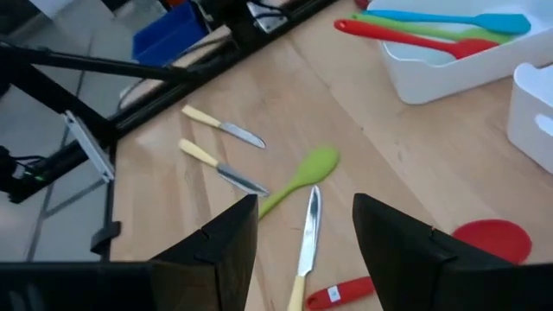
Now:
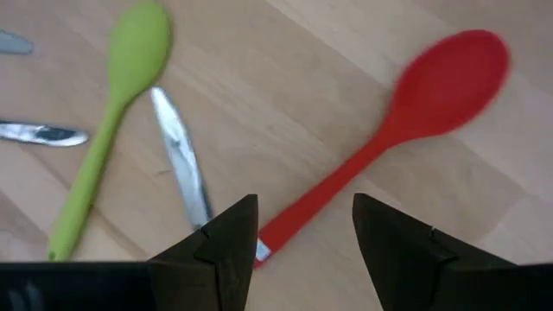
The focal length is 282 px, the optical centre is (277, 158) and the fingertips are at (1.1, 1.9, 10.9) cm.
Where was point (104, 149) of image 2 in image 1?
[274, 202]
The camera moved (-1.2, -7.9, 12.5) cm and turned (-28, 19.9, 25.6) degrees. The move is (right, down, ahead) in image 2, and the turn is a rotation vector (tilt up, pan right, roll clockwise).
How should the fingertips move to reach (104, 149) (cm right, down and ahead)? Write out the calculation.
Same point in image 1: (274, 202)
Lens distortion: small
With the camera's turn undone = (274, 202) rotated by (28, -19.9, -25.6) degrees = (159, 83)
Shift in y = 83 − 149 = -66 px
Pixels from centre = 83 − 158 = -75 px
Depth = (focal length × move down − pixels from centre × move ahead) / shift = (282 × (-7.9) − (-75) × 12.5) / (-66) = (-2227.8 − (-937.5)) / (-66) = -1290.3 / (-66) = 19.6 cm
Right of the camera ≈ -12.2 cm
Down from the camera ≈ -0.7 cm
From the fingertips = (right, down, depth) − fingertips = (-12.2, -0.7, 19.6) − (1.1, 1.9, 10.9) = (-13.3, -2.6, 8.7) cm
Between the fingers? no
